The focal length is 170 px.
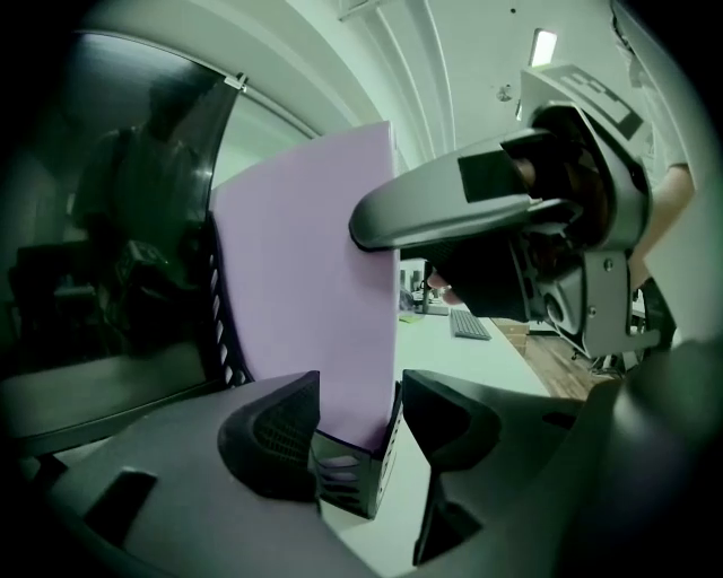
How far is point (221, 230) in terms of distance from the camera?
124mm

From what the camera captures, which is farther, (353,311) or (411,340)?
(411,340)

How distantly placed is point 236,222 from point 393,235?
0.126 meters

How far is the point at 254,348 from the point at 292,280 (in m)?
0.065

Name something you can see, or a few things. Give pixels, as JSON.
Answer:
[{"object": "dark file holder", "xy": [350, 475]}]

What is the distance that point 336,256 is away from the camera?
0.301 ft

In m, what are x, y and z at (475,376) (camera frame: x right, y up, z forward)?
(0.256, -0.204, 0.324)

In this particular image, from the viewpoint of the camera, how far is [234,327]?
0.417ft

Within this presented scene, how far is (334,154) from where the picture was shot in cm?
9.2

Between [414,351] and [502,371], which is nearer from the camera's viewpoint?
[502,371]

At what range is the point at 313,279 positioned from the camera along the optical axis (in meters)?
0.093

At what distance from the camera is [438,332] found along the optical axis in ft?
2.045

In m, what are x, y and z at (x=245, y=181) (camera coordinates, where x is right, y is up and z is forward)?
(-0.098, 0.089, 0.111)

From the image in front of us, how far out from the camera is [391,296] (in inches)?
3.35

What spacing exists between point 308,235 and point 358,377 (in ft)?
0.289

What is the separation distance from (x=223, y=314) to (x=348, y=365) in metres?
0.124

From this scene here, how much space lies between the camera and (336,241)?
0.092 metres

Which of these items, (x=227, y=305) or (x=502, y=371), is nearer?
(x=227, y=305)
